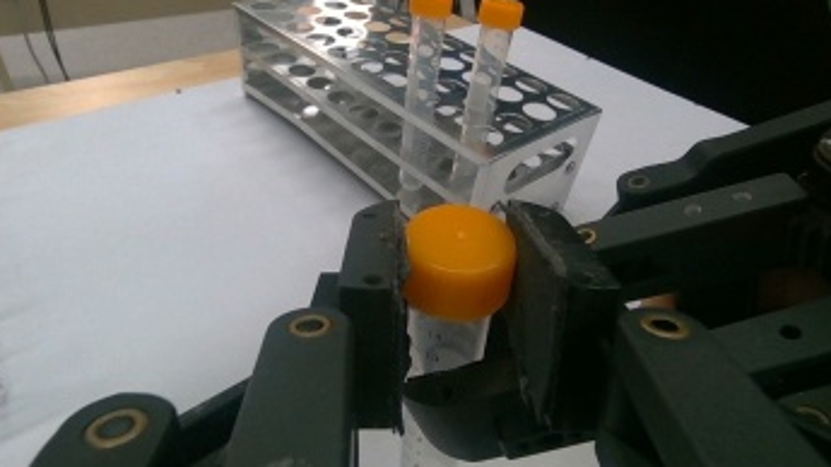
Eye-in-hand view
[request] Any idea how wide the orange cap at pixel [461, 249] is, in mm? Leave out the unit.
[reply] 19
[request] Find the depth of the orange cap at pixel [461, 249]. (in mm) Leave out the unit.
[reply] 94
